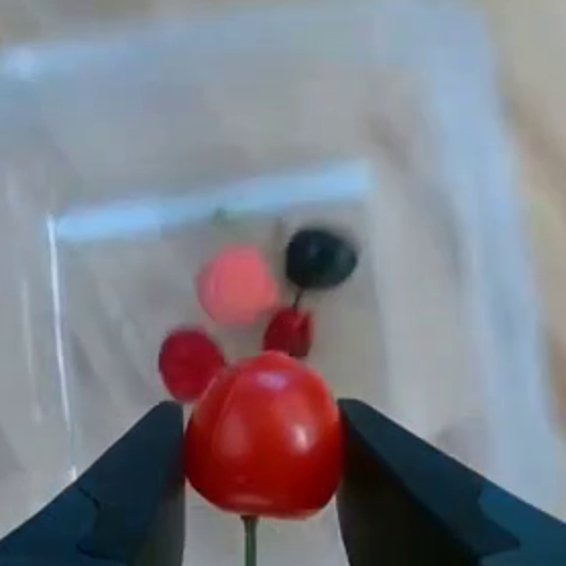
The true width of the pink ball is 3 cm.
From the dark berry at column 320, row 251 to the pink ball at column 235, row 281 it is 3 cm.
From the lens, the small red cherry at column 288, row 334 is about 23 cm away.
